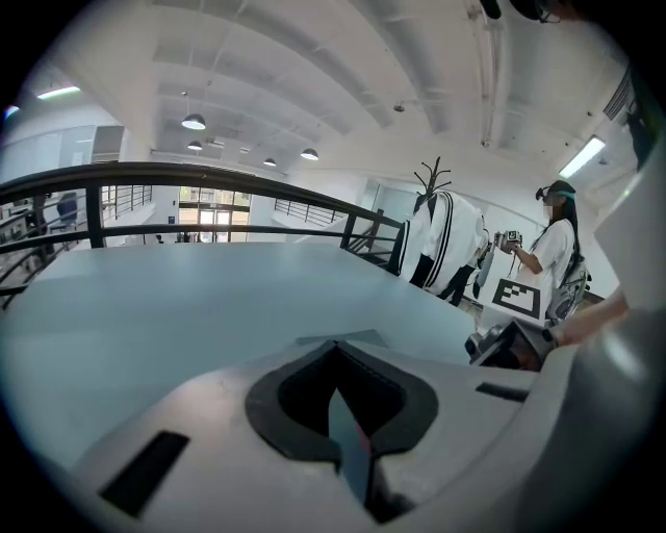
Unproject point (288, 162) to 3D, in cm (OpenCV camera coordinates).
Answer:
(-187.9, -416.6, 570.5)

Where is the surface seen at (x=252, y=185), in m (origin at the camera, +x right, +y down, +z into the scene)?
(-0.354, -0.337, 0.594)

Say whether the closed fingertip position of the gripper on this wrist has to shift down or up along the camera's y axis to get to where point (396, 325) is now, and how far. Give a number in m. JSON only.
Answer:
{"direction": "down", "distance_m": 0.091}

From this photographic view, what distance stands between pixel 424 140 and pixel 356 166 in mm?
1996

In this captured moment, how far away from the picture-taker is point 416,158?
3.197 m

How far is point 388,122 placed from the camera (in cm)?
319.1

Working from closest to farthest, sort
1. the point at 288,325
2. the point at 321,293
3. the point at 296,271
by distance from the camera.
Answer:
the point at 288,325 < the point at 321,293 < the point at 296,271

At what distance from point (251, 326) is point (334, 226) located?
9.815 ft

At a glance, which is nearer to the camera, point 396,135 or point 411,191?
point 396,135

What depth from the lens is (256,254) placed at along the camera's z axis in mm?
513

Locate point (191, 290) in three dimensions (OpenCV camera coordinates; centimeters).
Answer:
(-28.9, 5.5, 25.3)

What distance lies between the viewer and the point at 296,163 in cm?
556.4

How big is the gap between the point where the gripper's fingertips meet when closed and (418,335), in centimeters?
29.8

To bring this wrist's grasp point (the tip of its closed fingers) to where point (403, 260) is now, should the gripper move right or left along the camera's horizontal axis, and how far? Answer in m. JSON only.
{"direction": "right", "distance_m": 0.291}

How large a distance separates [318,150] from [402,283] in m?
5.869

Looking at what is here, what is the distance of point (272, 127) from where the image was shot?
379.3 centimetres

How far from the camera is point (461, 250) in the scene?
605mm

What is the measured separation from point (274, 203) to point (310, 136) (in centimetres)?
321.2

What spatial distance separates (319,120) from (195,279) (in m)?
5.173

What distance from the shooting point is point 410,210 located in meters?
4.235

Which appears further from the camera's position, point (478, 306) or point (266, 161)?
point (266, 161)

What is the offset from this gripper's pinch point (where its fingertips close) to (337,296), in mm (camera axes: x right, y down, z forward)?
(1, 31, 291)

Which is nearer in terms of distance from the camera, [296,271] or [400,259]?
[296,271]

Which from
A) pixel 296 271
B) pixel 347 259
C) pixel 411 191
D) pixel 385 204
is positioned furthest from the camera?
pixel 385 204

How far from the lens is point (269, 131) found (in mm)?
3992

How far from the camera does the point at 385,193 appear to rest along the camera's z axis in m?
4.591

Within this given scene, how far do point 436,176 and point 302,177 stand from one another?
17.690 feet
